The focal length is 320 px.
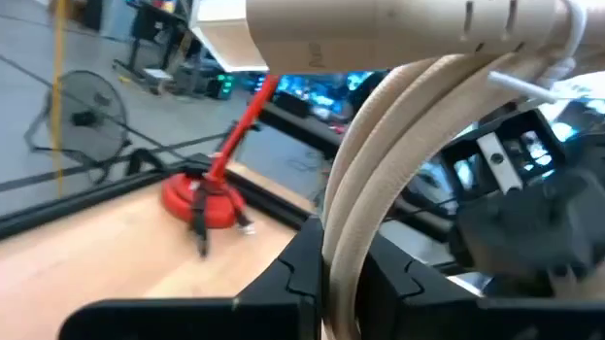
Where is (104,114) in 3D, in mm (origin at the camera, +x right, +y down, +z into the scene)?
(-1200, -338, 1899)

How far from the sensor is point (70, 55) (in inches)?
150.33

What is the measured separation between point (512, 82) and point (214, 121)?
4.168 m

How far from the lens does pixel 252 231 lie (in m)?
0.568

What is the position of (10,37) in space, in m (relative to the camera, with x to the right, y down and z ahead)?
(-3.230, -1.463, 3.485)

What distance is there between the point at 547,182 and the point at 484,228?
0.037 meters

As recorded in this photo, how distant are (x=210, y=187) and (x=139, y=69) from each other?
440.8cm

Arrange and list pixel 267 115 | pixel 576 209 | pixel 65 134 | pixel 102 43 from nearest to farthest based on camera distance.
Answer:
pixel 576 209, pixel 267 115, pixel 65 134, pixel 102 43

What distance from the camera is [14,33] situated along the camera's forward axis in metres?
3.656

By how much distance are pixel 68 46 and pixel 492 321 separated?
5.366 m

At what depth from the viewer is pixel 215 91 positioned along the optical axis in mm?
4740

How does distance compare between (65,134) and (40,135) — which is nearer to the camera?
(65,134)

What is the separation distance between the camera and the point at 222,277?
0.436 metres

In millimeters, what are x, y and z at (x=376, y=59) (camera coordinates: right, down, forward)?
(14, -21, 61)

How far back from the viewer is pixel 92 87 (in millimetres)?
1868

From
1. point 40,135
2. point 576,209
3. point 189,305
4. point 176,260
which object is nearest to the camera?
point 189,305

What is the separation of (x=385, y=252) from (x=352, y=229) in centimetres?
1.2

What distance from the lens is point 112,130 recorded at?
6.295ft

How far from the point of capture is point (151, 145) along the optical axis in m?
2.721

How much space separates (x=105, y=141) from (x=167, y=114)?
1.742 meters

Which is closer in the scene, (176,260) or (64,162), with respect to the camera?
(176,260)

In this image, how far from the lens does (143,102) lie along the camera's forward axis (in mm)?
3547

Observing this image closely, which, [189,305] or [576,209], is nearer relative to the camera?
[189,305]
